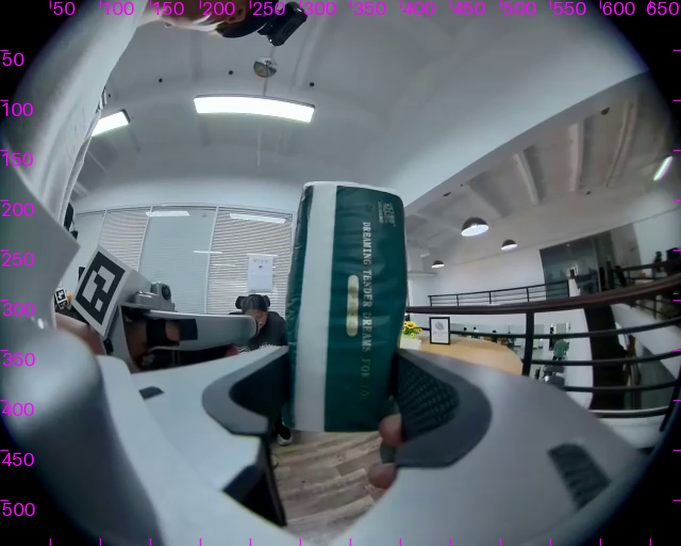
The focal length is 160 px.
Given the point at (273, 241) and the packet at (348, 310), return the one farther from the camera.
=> the point at (273, 241)
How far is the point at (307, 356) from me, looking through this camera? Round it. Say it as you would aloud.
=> eight centimetres
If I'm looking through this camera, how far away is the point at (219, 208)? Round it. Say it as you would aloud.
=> one hundred sixty-nine centimetres
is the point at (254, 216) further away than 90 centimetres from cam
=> yes
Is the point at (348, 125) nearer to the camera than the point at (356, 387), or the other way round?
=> the point at (356, 387)
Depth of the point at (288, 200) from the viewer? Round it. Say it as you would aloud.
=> two hundred nine centimetres
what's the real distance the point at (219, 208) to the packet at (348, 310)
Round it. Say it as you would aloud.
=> two hundred thirty-nine centimetres
